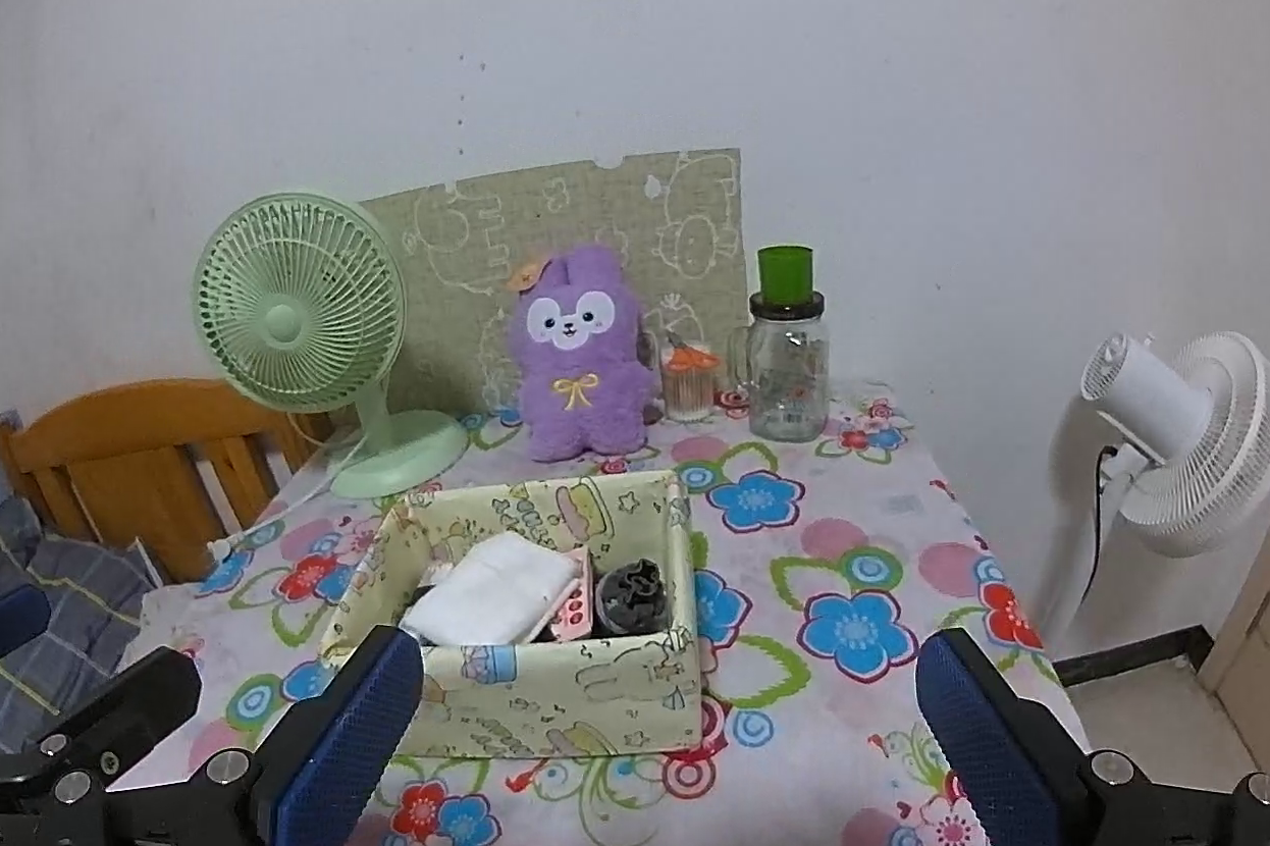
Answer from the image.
> How much is the width of the purple plush toy? Report lengths in millimetres. No need to be exact.
124
> how far is the purple plush toy at column 573, row 331 from the yellow cartoon-print fabric box at column 590, row 695 in real life
Report lengths in millimetres. No need to be exact.
405
> how far away is the white cloth at column 506, row 589 from the camera in this shot
Report lengths in millimetres. No need to be exact.
339
